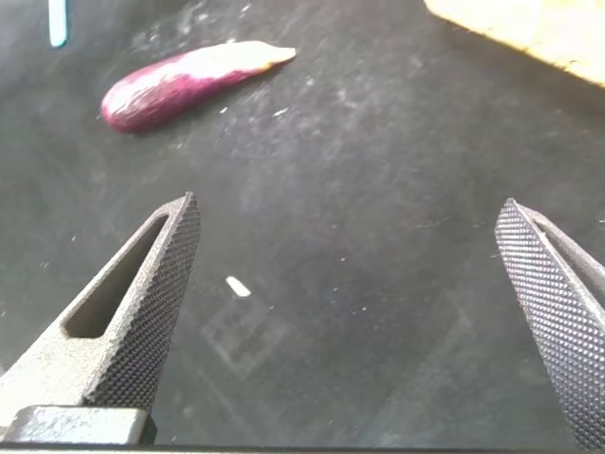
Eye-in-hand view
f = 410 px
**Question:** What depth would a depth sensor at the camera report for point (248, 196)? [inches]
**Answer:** About 13.0 in from the camera.

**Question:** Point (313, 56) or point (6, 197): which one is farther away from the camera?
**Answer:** Point (6, 197) is further away.

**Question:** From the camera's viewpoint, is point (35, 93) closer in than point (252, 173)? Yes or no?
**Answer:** No

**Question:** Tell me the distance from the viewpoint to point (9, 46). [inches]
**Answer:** Around 19.0 in.

